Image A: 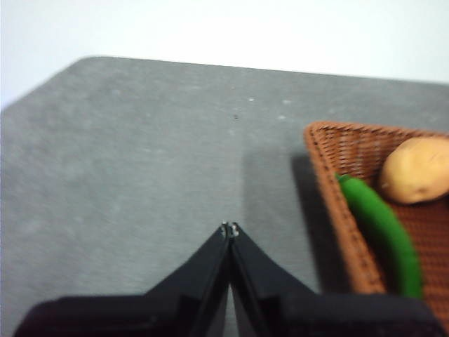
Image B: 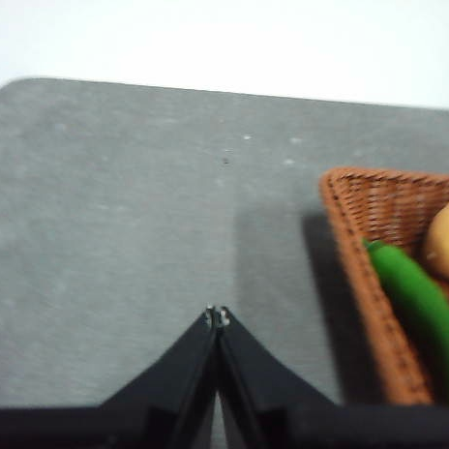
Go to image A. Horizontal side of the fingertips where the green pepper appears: right
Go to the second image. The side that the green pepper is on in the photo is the right.
